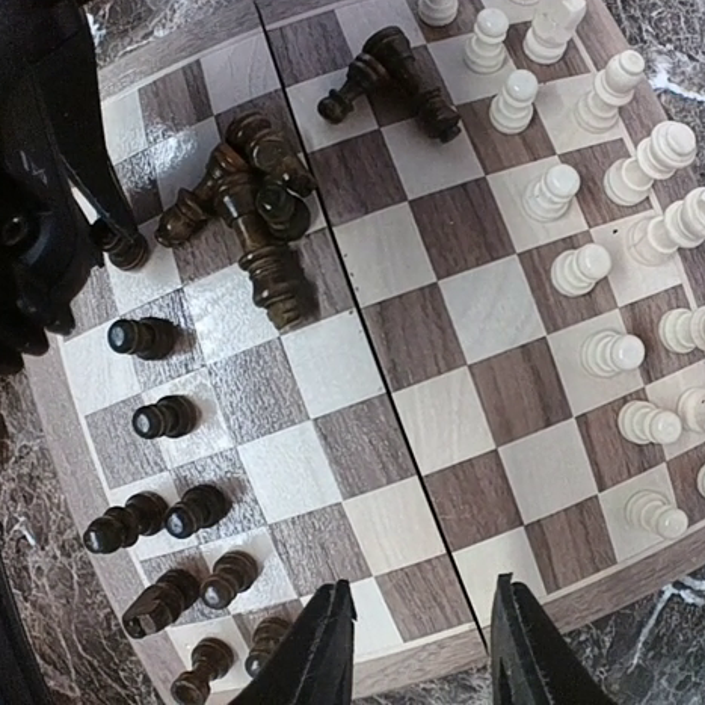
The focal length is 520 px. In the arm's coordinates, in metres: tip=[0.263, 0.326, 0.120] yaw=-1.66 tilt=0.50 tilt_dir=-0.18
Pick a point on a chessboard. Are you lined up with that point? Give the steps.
Chessboard: at (420, 444)
Spot straight below the gripper: (412, 504)
Offset right in the picture ~ 0.003 m
Offset up in the picture ~ 0.021 m
Picture right, in the arm's axes = (cos(yaw), sin(yaw)) = (cos(-1.66), sin(-1.66)) = (-0.089, -0.996)
Picture up, in the arm's axes = (-sin(yaw), cos(yaw)) = (0.996, -0.089)
Move = offset right * picture right + offset up * picture up = 0.003 * (-0.089, -0.996) + 0.021 * (0.996, -0.089) = (0.021, -0.005) m
Target = tip + move = (0.263, 0.326) + (0.021, -0.005) = (0.284, 0.321) m
Distance to move = sqrt(0.021**2 + (-0.005)**2) = 0.022 m
Lined up (within 0.02 m)? 0.022 >= 0.02, so no
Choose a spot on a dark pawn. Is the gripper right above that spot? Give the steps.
Dark pawn: at (118, 530)
Spot straight below the gripper: (412, 504)
Offset right in the picture ~ -0.095 m
Offset up in the picture ~ -0.005 m
Picture right, in the arm's axes = (cos(yaw), sin(yaw)) = (cos(-1.66), sin(-1.66)) = (-0.089, -0.996)
Picture up, in the arm's axes = (-sin(yaw), cos(yaw)) = (0.996, -0.089)
Move = offset right * picture right + offset up * picture up = -0.095 * (-0.089, -0.996) + (-0.005) * (0.996, -0.089) = (0.003, 0.095) m
Target = tip + move = (0.263, 0.326) + (0.003, 0.095) = (0.266, 0.421) m
Distance to move = sqrt(0.003**2 + 0.095**2) = 0.095 m
Lined up (within 0.02 m)? 0.095 >= 0.02, so no
